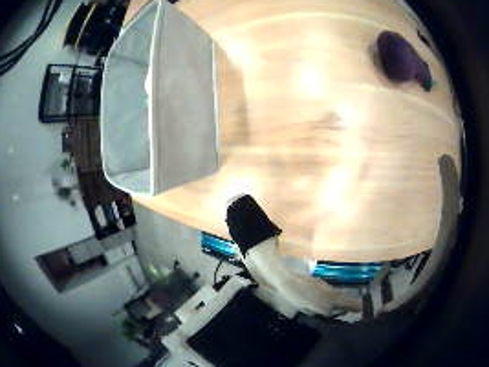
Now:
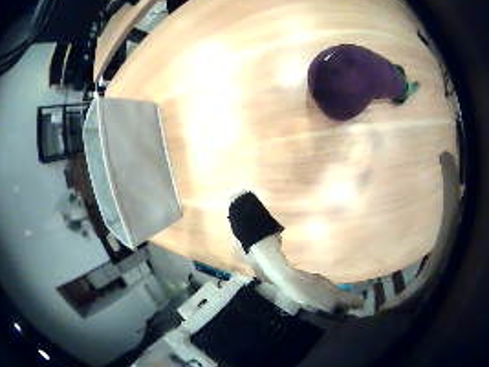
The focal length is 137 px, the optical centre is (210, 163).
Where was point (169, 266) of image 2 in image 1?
[154, 250]
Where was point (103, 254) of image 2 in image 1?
[88, 227]
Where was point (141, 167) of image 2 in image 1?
[190, 85]
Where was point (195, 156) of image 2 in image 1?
[256, 91]
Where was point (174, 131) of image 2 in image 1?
[232, 63]
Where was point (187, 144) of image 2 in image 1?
[248, 77]
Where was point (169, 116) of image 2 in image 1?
[226, 50]
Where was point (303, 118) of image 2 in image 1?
[368, 74]
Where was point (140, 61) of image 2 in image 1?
[191, 6]
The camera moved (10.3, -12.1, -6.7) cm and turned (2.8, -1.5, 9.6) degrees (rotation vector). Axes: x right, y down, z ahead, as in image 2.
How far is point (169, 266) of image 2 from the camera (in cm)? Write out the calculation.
Same point in image 1: (154, 250)
Lens distortion: too large to triangulate
Depth ≈ 211.1 cm
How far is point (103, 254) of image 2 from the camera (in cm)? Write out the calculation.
Same point in image 1: (88, 227)
Lens distortion: too large to triangulate
Depth ≈ 173.6 cm
